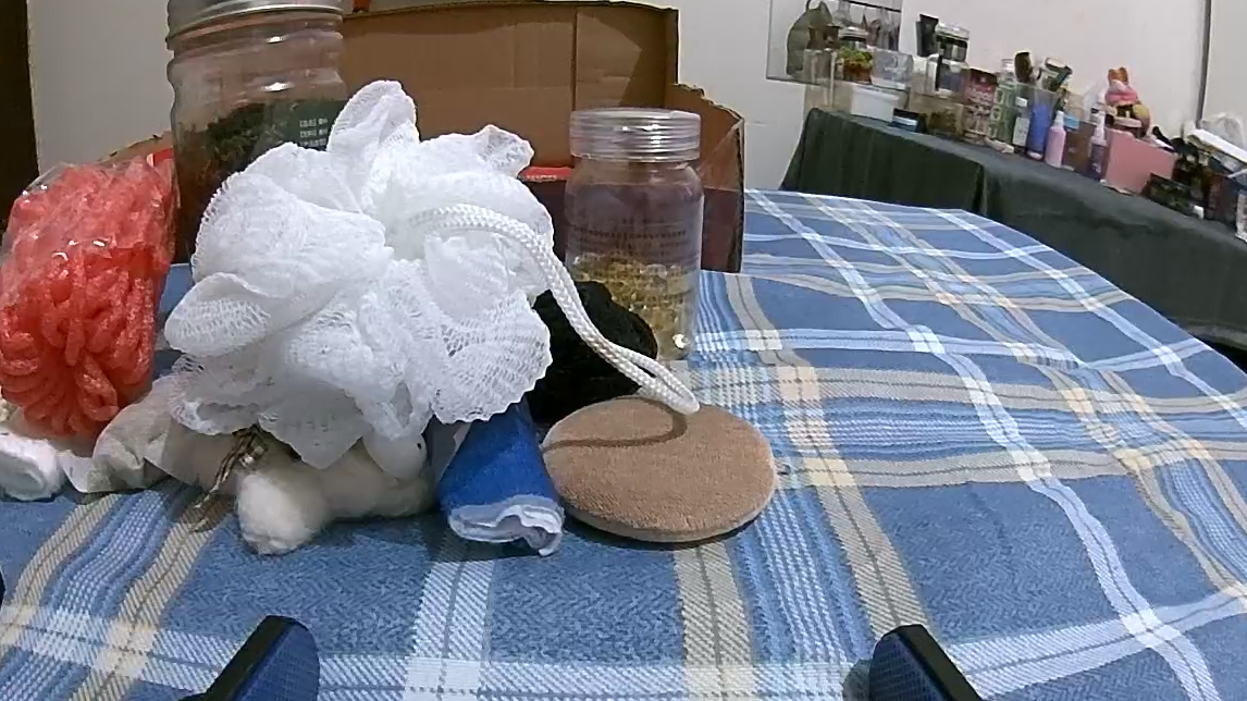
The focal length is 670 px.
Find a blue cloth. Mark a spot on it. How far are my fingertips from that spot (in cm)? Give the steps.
Where the fingertips would meet: at (596, 624), depth ≈ 12.9 cm
Blue cloth: at (496, 493), depth ≈ 13.0 cm
Forward = object depth - fingertip depth = 13.0 - 12.9 = 0.1 cm
Right of the fingertips ≈ -1.9 cm
Down from the fingertips ≈ -2.6 cm
Total distance = √(forward² + right² + down²) = √(0.1² + (-1.9)² + (-2.6)²) = 3.2 cm
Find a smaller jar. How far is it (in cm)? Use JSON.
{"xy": [636, 198], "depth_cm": 18.9}
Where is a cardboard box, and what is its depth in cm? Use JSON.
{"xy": [515, 65], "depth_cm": 46.2}
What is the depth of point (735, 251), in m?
0.286
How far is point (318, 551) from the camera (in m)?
0.132
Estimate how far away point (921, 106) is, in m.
1.062
